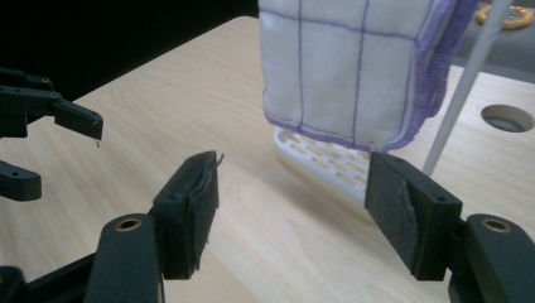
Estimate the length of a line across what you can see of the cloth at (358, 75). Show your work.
True size ~ 12.3 cm
Endpoints: (264, 75), (446, 75)
Size in the image = 446 - 264 = 182 px
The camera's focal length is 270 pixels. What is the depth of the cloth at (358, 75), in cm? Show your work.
Depth = focal length * true size / size in the image = 270 * 12.3 / 182 = 18.2 cm
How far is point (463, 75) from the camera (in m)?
0.153
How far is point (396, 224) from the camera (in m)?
0.082
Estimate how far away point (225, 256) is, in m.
0.245
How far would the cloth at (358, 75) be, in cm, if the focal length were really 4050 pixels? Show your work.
Depth = focal length * true size / size in the image = 4050 * 12.3 / 182 = 273.7 cm
